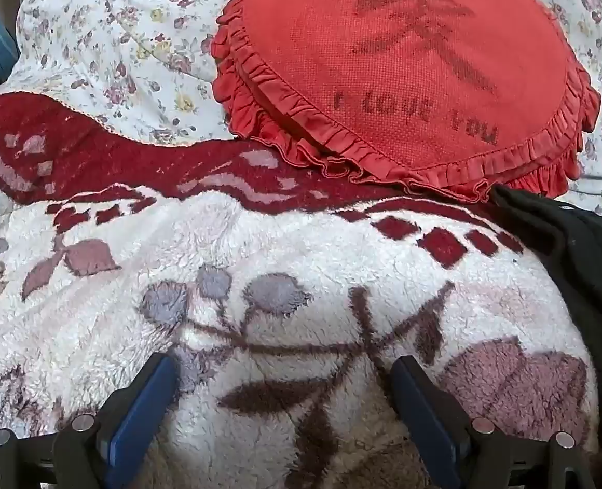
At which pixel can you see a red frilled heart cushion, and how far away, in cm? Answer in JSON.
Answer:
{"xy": [406, 67], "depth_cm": 21.4}

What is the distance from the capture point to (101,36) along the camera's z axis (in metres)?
0.340

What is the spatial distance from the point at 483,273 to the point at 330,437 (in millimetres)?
125

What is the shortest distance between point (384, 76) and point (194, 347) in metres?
0.226

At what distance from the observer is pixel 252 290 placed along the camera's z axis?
14.2cm

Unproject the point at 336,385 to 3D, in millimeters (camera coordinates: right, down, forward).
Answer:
(13, 51, 108)

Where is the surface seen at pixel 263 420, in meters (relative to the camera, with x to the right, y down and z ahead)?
(-0.012, 0.060, 0.097)

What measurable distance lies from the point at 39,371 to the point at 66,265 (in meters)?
0.082

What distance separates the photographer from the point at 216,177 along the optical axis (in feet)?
0.670

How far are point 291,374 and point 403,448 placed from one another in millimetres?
50

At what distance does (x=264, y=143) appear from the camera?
25.9 centimetres

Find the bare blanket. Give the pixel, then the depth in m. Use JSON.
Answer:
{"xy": [182, 253], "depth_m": 0.149}

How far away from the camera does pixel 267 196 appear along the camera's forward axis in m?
0.204

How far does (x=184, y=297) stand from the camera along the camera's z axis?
12.9cm

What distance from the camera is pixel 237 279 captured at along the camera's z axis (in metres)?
0.146

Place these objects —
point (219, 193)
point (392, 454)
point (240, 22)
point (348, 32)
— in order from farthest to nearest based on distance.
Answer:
point (240, 22) → point (348, 32) → point (219, 193) → point (392, 454)

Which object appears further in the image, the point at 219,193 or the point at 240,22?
the point at 240,22

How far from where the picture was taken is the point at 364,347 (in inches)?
4.73

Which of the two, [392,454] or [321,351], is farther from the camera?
[321,351]
